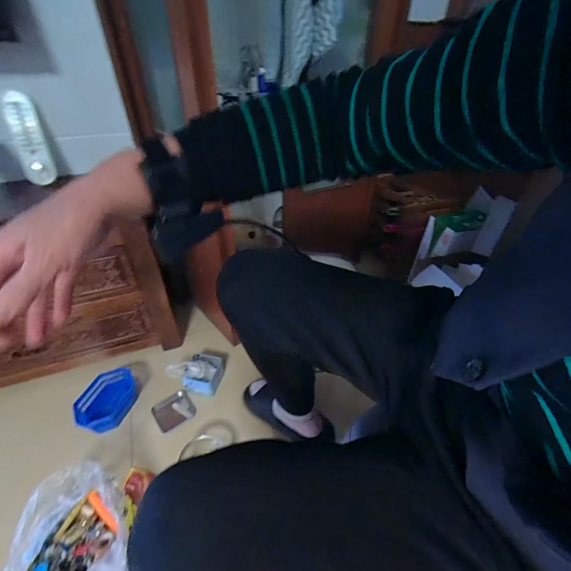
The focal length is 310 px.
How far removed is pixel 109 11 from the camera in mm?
602

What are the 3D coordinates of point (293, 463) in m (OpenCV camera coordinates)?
(0.009, 0.196, 0.339)

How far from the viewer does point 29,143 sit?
0.819 meters

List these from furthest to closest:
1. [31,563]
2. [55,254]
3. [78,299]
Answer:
[78,299] > [31,563] > [55,254]

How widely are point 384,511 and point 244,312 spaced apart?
0.938ft

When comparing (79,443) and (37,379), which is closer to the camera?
(79,443)

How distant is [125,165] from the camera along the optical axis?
0.801 feet

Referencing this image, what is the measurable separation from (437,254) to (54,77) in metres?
1.236

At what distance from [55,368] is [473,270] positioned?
4.318ft

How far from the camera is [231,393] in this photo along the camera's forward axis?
2.884 ft

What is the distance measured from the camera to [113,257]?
753mm

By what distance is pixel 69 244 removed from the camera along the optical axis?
9.20 inches

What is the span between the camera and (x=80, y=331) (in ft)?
2.740

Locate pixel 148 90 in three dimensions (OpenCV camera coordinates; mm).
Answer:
(-307, -436, 692)

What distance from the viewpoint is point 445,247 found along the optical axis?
1.026 m

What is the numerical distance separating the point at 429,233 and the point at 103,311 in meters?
1.052

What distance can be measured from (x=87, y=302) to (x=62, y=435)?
0.326 m

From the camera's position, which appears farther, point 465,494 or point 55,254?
point 465,494

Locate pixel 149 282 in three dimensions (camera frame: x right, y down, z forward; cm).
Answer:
(-37.3, -0.7, 84.7)

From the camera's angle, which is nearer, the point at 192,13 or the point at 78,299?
the point at 192,13

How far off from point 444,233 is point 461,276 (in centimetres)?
16.6

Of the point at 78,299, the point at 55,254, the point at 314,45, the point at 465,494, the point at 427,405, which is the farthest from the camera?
the point at 78,299

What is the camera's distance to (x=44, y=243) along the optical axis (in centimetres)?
22.9
